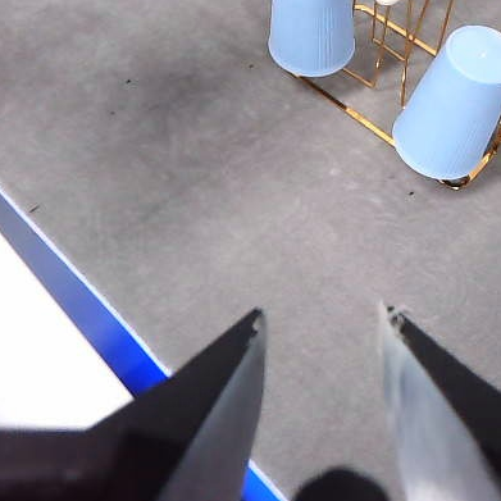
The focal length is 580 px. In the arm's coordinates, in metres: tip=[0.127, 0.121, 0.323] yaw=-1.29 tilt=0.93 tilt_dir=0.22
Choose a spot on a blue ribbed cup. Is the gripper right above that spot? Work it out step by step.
Blue ribbed cup: at (313, 21)
Spot straight below the gripper: (289, 490)
Offset right in the picture ~ -0.001 m
Offset up in the picture ~ 0.343 m
Picture right, in the arm's axes = (cos(yaw), sin(yaw)) = (cos(-1.29), sin(-1.29)) = (0.277, -0.961)
Picture up, in the arm's axes = (-sin(yaw), cos(yaw)) = (0.961, 0.277)
Move = offset right * picture right + offset up * picture up = -0.001 * (0.277, -0.961) + 0.343 * (0.961, 0.277) = (0.329, 0.096) m
Target = tip + move = (0.127, 0.121) + (0.329, 0.096) = (0.456, 0.217) m
Length of the move = sqrt(0.329**2 + 0.096**2) = 0.343 m
Lined up (within 0.02 m)? 0.343 >= 0.02, so no
